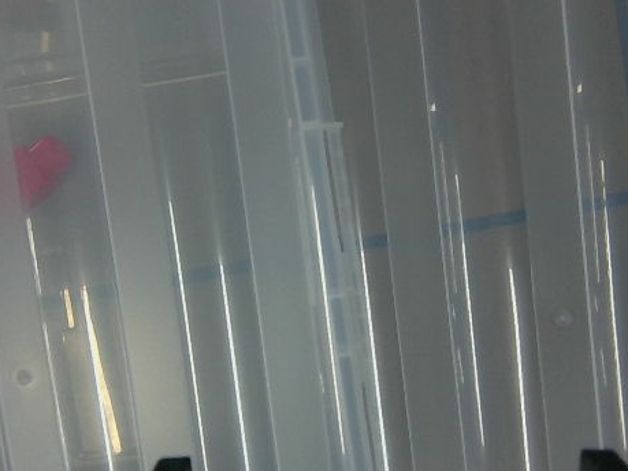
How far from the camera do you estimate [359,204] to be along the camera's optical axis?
45.9cm

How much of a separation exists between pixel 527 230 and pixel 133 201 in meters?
0.285

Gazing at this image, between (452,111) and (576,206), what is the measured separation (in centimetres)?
11.4

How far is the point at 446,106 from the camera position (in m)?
0.452

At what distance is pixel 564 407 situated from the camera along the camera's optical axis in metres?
0.467

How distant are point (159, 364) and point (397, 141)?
237mm

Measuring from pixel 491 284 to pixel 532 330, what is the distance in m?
0.046

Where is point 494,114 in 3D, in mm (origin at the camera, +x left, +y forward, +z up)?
(-129, 451, 87)

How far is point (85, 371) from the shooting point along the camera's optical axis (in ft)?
1.547

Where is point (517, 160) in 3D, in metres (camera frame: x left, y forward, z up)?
(-0.147, 0.454, 0.054)

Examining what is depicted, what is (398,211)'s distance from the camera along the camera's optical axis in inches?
18.05

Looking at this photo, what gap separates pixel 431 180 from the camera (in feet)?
1.497

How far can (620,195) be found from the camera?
0.454 metres

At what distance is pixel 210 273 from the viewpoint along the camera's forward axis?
18.23 inches

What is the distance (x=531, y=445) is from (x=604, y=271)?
0.459ft

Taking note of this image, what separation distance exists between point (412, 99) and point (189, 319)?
0.226 meters

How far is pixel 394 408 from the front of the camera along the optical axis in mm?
470

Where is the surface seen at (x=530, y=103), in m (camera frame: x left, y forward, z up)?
(-0.154, 0.450, 0.094)
